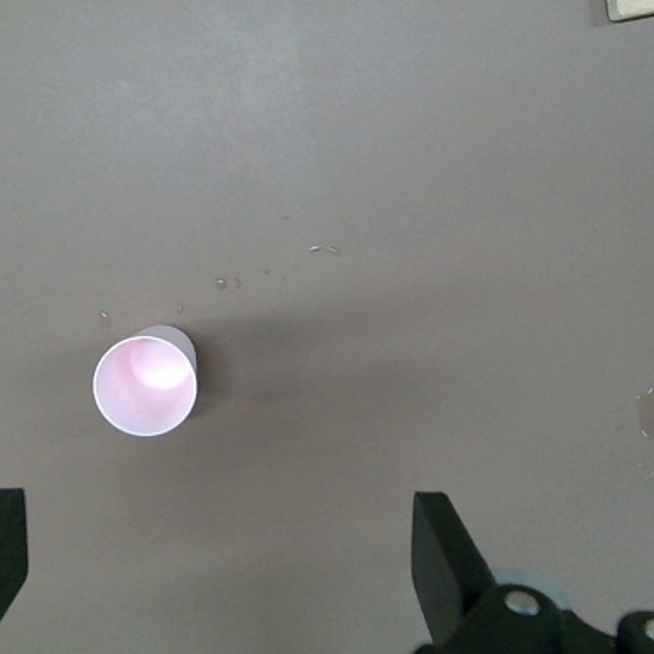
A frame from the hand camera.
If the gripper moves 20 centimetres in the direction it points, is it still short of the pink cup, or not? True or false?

true

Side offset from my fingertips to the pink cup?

left by 9.2 centimetres

